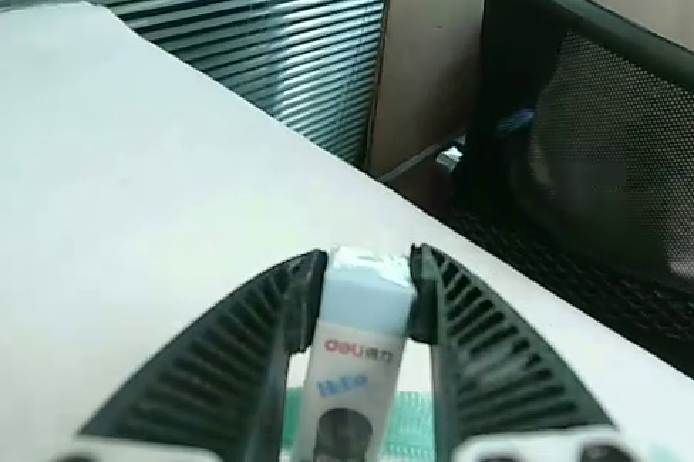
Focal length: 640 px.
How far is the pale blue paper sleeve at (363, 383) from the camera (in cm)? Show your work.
Actual span ≈ 1.8 cm
Edges: (306, 373), (395, 390)
Apparent span = sqrt((395 - 306)^2 + (390 - 373)^2) = 91 px
Distance from the camera = focal length * actual span / apparent span = 640 * 1.8 / 91 = 12.7 cm
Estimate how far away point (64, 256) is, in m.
0.43
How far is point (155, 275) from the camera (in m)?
0.44
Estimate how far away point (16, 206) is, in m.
0.46
